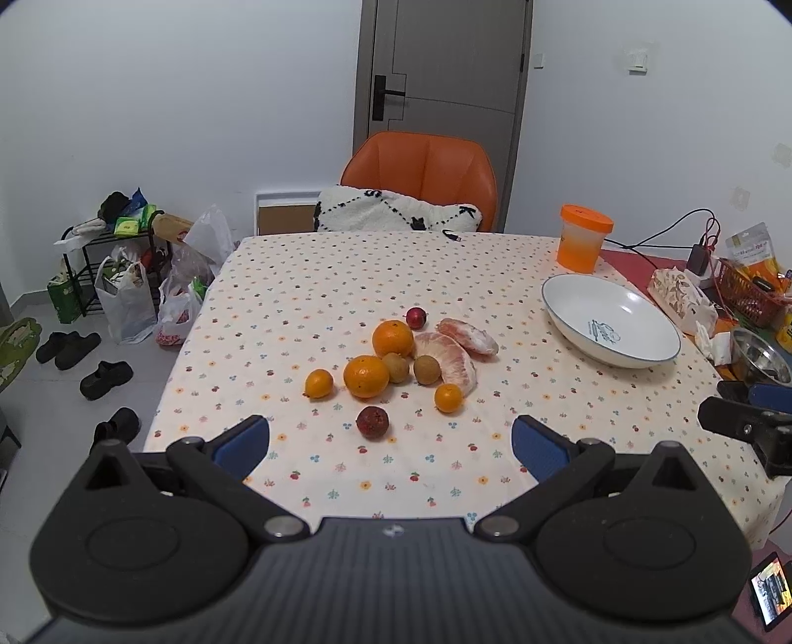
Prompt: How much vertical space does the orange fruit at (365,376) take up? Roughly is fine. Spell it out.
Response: Thirty-two millimetres.

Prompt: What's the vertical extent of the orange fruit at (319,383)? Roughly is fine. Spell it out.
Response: Nineteen millimetres.

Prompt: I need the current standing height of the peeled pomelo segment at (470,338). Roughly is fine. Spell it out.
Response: Thirty millimetres.

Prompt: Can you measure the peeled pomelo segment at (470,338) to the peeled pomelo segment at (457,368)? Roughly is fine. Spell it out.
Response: Forty millimetres.

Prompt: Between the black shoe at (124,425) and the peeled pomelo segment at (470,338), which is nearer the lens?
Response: The peeled pomelo segment.

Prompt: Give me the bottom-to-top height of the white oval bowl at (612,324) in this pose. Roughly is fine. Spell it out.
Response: Forty millimetres.

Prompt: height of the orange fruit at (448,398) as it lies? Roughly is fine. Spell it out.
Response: Twenty-two millimetres.

